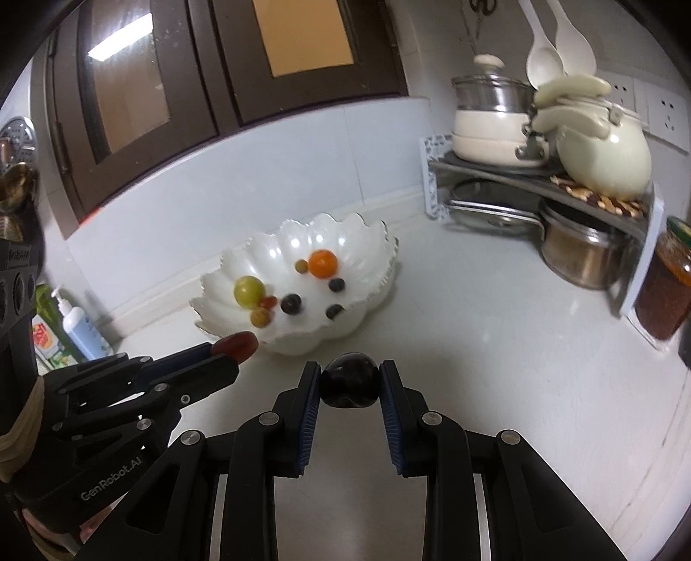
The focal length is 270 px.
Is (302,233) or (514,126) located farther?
(302,233)

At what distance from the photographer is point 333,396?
0.364 ft

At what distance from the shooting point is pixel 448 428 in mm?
71

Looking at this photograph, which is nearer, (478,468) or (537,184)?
(478,468)

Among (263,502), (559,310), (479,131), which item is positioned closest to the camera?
(263,502)

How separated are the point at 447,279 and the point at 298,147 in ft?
1.036

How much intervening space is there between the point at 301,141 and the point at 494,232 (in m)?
0.372

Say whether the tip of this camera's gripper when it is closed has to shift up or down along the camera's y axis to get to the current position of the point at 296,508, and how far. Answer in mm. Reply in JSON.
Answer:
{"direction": "down", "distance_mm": 134}

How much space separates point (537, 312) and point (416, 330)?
156 millimetres

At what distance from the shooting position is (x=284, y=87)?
1.208 feet

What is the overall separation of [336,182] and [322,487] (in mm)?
451

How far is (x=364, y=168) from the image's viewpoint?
17.69 inches

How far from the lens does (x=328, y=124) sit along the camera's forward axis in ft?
1.258

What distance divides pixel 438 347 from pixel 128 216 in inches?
20.25

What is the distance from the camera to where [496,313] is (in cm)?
28.0

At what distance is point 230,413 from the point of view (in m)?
0.247

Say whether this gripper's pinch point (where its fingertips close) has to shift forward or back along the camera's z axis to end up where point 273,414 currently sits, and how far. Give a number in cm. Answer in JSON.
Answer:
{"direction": "back", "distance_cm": 5.1}

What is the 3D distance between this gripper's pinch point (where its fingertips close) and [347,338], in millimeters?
174

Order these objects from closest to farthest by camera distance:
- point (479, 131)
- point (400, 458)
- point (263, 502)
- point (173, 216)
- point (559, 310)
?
point (263, 502), point (400, 458), point (559, 310), point (479, 131), point (173, 216)

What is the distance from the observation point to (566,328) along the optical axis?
23.3 centimetres

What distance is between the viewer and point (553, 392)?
18.6cm

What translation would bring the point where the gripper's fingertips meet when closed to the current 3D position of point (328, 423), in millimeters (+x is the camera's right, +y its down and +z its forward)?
(-21, 79, 94)

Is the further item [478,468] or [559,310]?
[559,310]

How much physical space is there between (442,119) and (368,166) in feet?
0.662

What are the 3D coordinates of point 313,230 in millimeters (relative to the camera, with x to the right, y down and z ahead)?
(-61, -110, 435)

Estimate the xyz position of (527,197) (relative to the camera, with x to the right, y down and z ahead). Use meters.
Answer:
(0.331, -0.183, 0.389)

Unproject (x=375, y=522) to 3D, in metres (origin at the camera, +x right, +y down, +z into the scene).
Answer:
(0.019, 0.168, 0.145)
